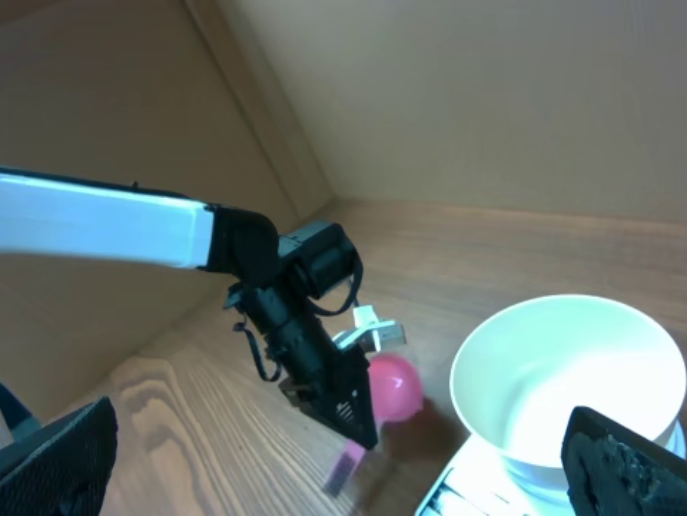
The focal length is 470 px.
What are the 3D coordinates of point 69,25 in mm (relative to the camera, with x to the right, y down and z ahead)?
(-493, -418, 824)

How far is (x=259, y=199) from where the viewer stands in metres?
1.060

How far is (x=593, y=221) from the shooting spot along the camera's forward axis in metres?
0.651

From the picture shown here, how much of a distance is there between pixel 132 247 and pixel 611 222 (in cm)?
59.9

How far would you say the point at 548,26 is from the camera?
1.779 ft

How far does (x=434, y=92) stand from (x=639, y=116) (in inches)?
11.60

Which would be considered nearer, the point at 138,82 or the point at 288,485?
the point at 288,485

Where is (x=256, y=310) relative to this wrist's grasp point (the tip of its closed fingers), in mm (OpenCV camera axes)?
(-79, 13, 331)

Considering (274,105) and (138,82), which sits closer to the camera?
(138,82)

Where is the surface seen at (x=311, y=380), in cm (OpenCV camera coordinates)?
(-3.0, 11.3, 42.9)

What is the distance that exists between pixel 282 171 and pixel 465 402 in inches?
31.64

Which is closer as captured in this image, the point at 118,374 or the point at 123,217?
the point at 123,217

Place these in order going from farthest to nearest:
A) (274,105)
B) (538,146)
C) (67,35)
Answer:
(274,105), (67,35), (538,146)

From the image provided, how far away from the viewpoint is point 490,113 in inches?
26.81

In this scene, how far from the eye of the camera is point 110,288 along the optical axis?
911mm

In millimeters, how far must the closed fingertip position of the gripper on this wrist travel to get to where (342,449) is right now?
461

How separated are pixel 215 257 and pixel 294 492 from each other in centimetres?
28.2

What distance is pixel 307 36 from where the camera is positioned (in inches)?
33.87

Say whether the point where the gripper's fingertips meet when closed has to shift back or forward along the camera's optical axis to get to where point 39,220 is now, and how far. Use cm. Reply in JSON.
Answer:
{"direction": "forward", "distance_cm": 22.0}

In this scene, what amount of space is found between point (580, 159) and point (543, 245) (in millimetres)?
125

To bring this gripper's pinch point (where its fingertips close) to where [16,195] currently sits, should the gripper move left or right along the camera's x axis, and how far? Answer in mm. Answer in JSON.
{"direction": "left", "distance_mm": 217}

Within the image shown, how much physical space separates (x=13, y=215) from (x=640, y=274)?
613 millimetres

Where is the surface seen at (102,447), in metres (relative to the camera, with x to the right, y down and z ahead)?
(-0.047, 0.037, 0.089)

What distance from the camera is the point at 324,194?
114.8 centimetres

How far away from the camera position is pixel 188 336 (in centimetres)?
90.2

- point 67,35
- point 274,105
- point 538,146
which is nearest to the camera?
point 538,146

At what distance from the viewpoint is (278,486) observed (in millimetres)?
516
